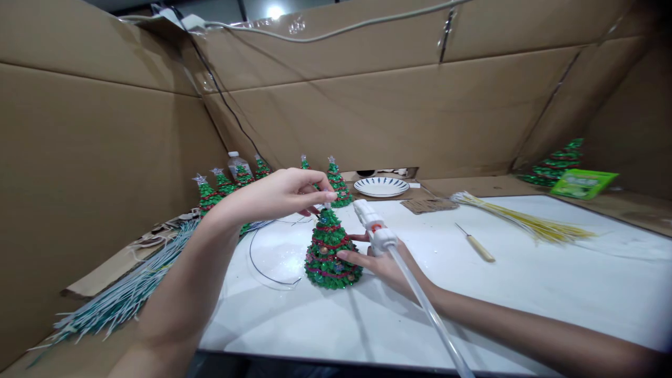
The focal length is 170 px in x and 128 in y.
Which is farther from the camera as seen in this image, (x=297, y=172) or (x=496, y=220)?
(x=496, y=220)

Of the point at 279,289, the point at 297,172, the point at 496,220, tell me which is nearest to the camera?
the point at 297,172

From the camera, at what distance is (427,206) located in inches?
18.57

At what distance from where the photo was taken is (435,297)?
0.19m

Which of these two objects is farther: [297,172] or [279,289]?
[279,289]

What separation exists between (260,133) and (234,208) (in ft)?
1.91

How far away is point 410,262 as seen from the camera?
0.21 meters

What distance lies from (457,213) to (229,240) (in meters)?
0.50

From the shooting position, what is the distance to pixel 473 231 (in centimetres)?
37.1

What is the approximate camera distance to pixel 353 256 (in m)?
0.22

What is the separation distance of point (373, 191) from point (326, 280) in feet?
1.33

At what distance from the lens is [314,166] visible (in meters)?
0.67

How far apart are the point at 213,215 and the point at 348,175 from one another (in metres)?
0.68

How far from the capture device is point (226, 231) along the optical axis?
0.14 meters

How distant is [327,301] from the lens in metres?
0.24

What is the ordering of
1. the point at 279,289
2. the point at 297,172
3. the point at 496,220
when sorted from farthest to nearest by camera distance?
the point at 496,220, the point at 279,289, the point at 297,172

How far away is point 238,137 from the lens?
0.59 metres

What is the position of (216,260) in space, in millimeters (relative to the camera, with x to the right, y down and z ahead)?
(-124, 99, 159)

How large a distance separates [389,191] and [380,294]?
1.319 feet

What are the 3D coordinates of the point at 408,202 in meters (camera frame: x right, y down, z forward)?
(0.209, 0.053, 0.508)

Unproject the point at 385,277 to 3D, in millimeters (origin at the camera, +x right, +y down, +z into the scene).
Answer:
(60, 145, 205)

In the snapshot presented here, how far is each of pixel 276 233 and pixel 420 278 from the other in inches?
12.43
